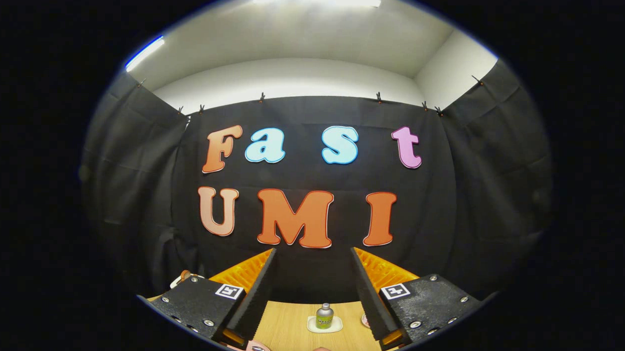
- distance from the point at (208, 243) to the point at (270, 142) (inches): 29.9
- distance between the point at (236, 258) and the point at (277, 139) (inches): 30.2
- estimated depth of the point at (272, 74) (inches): 44.8
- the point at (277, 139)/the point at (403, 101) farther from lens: point at (403, 101)
